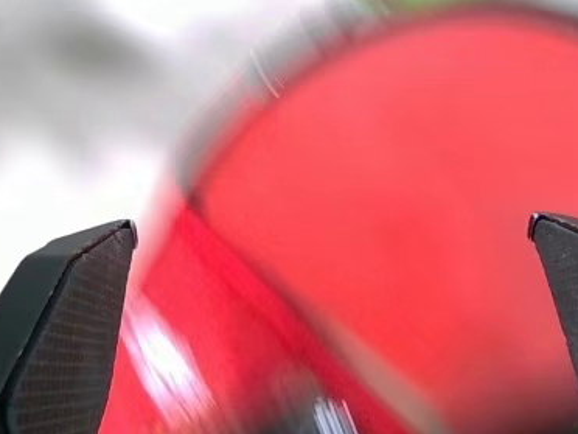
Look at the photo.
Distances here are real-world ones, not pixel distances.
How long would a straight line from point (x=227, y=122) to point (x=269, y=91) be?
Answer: 2.3 centimetres.
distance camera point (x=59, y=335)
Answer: 7.1 centimetres.
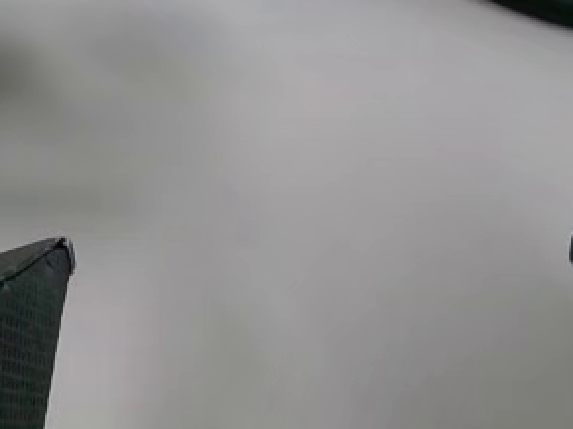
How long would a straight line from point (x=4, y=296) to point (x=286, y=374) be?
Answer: 10.5 centimetres.
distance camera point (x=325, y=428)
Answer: 16.9 centimetres.
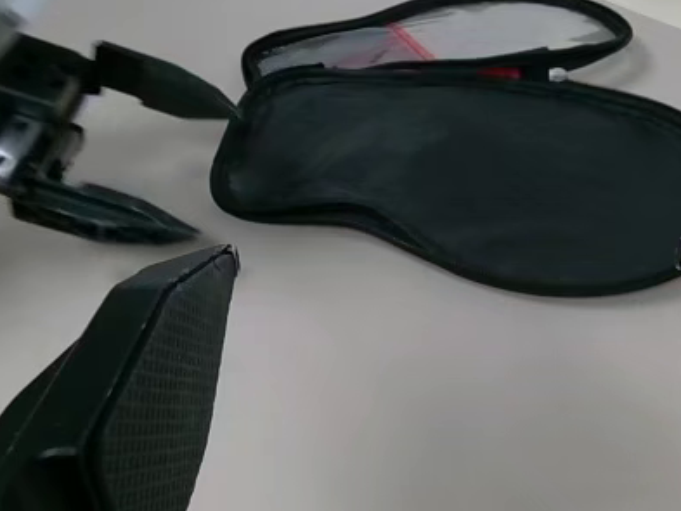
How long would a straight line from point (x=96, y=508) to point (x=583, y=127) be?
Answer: 37.2 centimetres.
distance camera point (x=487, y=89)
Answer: 41.9 centimetres.
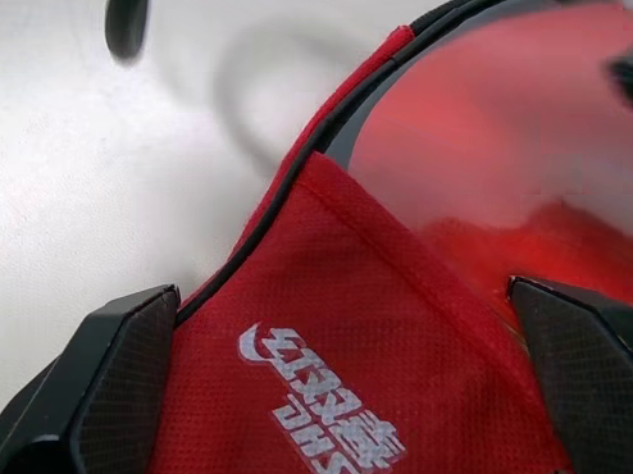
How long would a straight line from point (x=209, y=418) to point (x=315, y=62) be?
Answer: 12.2 centimetres.
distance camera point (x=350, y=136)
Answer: 14.3 centimetres.
